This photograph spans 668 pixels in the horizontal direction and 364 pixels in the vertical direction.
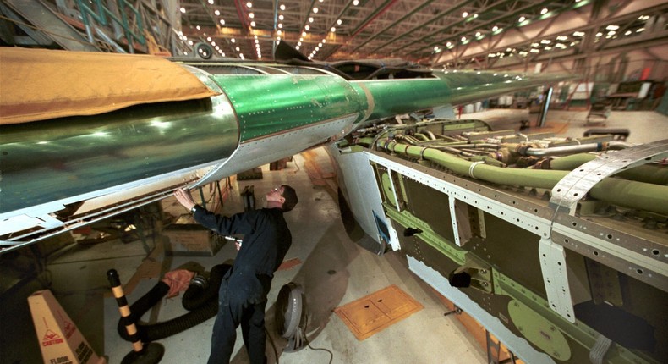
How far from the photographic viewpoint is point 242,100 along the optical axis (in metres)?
2.22

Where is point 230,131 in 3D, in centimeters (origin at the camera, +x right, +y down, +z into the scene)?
(-89, -43, 208)

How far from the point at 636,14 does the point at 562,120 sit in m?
7.54

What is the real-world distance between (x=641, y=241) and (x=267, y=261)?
2816 millimetres

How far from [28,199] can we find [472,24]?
22.8 meters

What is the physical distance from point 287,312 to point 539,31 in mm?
21883

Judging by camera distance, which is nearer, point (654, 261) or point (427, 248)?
point (654, 261)

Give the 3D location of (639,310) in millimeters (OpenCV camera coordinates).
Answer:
(1742, 730, 1384)

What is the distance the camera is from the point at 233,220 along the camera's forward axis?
2.82m

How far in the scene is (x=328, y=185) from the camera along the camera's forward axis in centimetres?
890

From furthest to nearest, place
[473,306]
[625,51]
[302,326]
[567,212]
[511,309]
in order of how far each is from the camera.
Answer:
1. [625,51]
2. [302,326]
3. [473,306]
4. [511,309]
5. [567,212]

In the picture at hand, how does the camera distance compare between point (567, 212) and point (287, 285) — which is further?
point (287, 285)

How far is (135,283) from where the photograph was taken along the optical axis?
4297 mm

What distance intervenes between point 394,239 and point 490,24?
1892 centimetres

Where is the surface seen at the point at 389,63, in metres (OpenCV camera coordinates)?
(1.29, -2.76, 5.64)

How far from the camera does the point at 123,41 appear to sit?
468cm

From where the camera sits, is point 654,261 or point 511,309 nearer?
point 654,261

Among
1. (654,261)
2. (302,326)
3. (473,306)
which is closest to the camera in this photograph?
(654,261)

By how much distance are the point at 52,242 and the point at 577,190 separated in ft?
27.4

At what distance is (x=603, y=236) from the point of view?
1.20 meters

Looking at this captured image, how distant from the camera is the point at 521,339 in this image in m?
2.08

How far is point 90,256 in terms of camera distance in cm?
511

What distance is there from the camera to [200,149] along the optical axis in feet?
6.36
